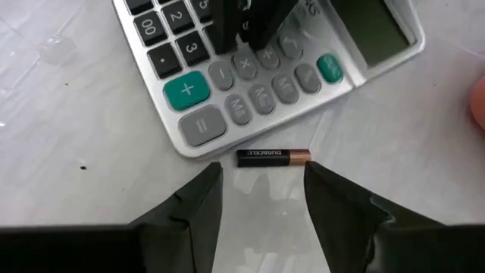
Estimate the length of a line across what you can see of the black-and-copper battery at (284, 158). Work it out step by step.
Physical size ≈ 4.6 cm
Endpoints: (237, 158), (311, 158)
Apparent size = 311 − 237 = 74 px
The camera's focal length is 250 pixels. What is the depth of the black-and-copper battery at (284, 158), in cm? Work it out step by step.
Distance from the camera = focal length × physical size / apparent size = 250 × 4.6 / 74 = 15.5 cm
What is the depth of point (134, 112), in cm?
14.6
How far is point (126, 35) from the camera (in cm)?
14.3
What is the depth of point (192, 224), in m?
0.061
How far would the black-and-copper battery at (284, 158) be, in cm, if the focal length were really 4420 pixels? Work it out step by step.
Distance from the camera = focal length × physical size / apparent size = 4420 × 4.6 / 74 = 274.8 cm
